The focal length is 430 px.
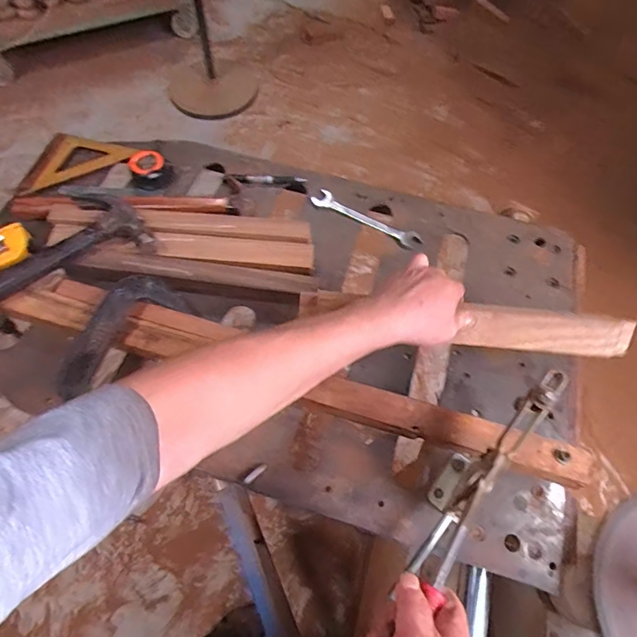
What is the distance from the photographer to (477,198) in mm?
1812

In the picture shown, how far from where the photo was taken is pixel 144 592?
1137 millimetres

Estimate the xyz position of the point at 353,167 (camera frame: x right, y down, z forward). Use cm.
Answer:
(14.3, -62.2, 178.1)

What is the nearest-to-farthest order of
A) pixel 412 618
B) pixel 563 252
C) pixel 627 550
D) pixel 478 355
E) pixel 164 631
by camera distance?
pixel 412 618, pixel 627 550, pixel 478 355, pixel 563 252, pixel 164 631

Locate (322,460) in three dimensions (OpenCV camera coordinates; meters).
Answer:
(0.005, 0.176, 0.533)

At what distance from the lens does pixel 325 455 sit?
536 millimetres

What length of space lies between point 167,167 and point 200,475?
0.91 m

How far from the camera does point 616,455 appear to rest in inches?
53.14

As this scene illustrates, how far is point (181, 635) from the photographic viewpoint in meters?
1.10

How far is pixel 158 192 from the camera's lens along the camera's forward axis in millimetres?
717

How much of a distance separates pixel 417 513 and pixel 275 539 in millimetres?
849

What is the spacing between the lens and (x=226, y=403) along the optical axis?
1.066ft

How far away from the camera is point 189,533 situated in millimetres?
1197

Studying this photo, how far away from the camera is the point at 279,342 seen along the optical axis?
13.80 inches

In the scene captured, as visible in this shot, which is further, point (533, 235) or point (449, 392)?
point (533, 235)

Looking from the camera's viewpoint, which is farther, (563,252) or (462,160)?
(462,160)

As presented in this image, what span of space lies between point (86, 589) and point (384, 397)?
3.624 ft

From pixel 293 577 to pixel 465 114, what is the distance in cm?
185.3

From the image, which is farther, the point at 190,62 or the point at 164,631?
the point at 190,62

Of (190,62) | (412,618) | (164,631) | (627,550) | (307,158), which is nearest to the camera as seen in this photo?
(412,618)

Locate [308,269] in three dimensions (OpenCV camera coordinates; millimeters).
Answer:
(-14, -71, 621)

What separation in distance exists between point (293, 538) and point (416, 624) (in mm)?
1004

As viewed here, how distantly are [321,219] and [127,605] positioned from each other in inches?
44.29
